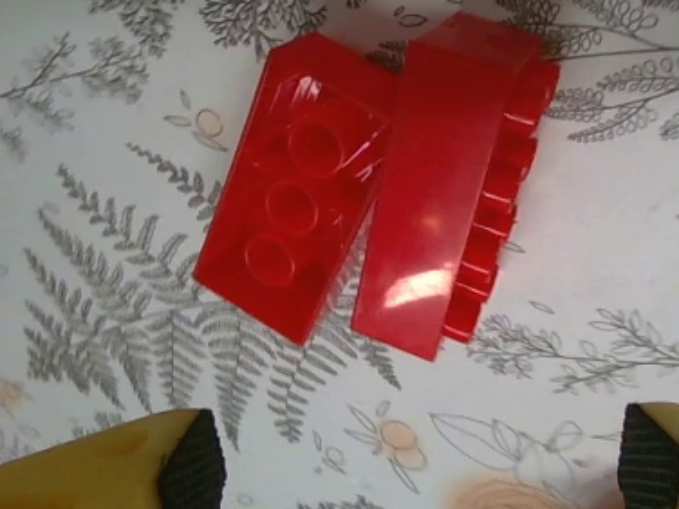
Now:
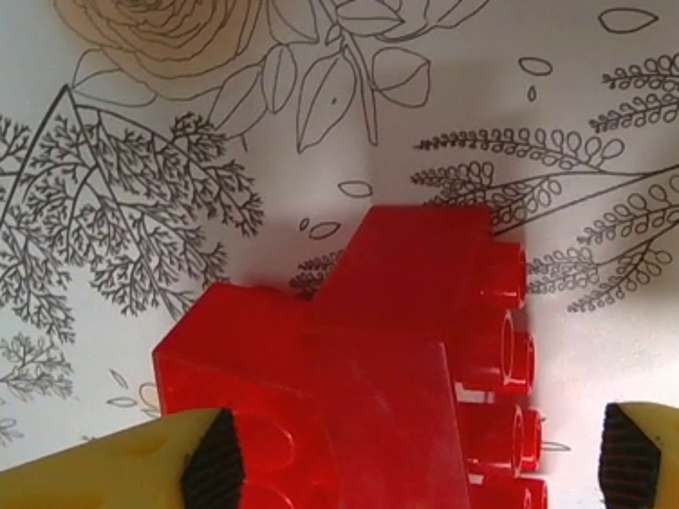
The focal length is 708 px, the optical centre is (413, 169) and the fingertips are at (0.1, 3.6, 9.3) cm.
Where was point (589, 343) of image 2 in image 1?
[574, 169]
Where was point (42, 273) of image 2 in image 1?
out of view
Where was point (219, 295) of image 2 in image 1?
[317, 40]
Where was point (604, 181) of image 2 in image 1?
[632, 44]
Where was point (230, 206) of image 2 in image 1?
out of view
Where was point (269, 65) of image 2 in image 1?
out of view
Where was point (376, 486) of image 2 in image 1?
[409, 186]
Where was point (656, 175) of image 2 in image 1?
[670, 51]
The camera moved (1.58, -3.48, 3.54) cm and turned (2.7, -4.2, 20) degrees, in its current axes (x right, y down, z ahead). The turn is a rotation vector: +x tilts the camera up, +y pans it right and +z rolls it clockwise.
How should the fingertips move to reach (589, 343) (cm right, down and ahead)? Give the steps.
In image 1: (574, 169)
Lens distortion: small
Corrected for the turn = (574, 169) rotated by (-2.7, 4.2, -20) degrees = (624, 137)
Shift in y = 137 − 343 = -206 px
Pixels from centre = 137 − 169 = -32 px
Depth = (focal length × move down − pixels from centre × move ahead) / shift = (708 × (-3.48) − (-32) × 3.54) / (-206) = (-2463.84 − (-113.28)) / (-206) = -2350.56 / (-206) = 11.4 cm
Right of the camera = (x − centre x) × depth / focal length = (589 − 413) × 11.4 / 708 = 2.8 cm
Down from the camera = (y − centre y) × depth / focal length = (343 − 169) × 11.4 / 708 = 2.8 cm
From the fingertips = (right, down, depth) − fingertips = (2.8, 2.8, 11.4) − (0.1, 3.6, 9.3) = (2.7, -0.8, 2.1) cm
Between the fingers? no
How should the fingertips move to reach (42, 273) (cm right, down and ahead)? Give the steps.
In image 1: out of view, so can't triangulate
Depth by eye ≈ 13.9 cm
Right of the camera = (x − centre x) × depth / focal length = (42 − 413) × 13.9 / 708 = -7.3 cm
Down from the camera = (y − centre y) × depth / focal length = (273 − 169) × 13.9 / 708 = 2.0 cm
From the fingertips = (right, down, depth) − fingertips = (-7.3, 2.0, 13.9) − (0.1, 3.6, 9.3) = (-7.4, -1.6, 4.6) cm
Between the fingers? no
